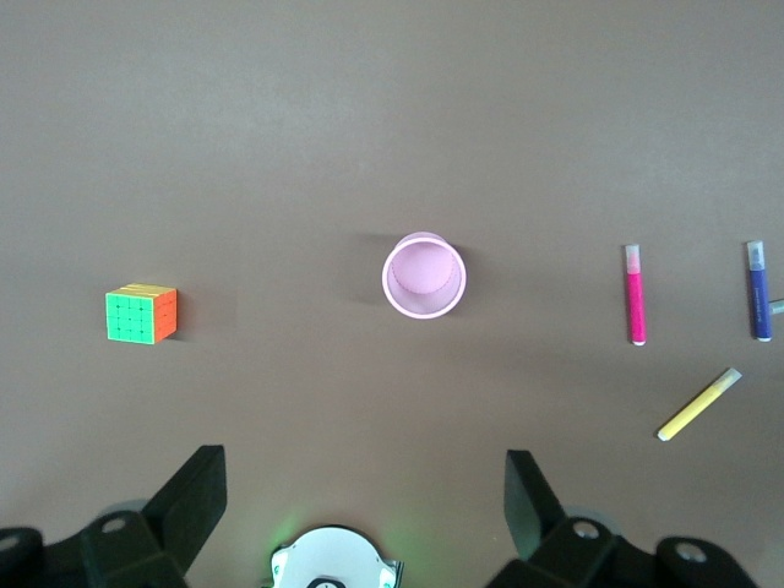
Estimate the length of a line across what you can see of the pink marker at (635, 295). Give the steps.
Real span ≈ 12.9 cm
Edges: (632, 245), (638, 344)
Apparent span = √((638 - 632)² + (344 - 245)²) = 99 px
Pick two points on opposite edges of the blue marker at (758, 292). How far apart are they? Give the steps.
Real span ≈ 12.8 cm
Edges: (753, 242), (764, 340)
Apparent span = √((764 - 753)² + (340 - 242)²) = 99 px
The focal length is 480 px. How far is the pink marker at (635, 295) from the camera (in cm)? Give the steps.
Depth = focal length × real span / apparent span = 480 × 12.9 / 99 = 62.5 cm
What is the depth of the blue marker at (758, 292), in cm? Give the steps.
Depth = focal length × real span / apparent span = 480 × 12.8 / 99 = 62.1 cm
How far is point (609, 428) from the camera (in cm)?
65.1
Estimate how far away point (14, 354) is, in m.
0.663
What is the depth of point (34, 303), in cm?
64.4
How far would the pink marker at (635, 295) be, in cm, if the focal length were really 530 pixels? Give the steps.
Depth = focal length × real span / apparent span = 530 × 12.9 / 99 = 69.1 cm
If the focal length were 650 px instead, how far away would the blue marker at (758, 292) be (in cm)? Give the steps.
Depth = focal length × real span / apparent span = 650 × 12.8 / 99 = 84.0 cm
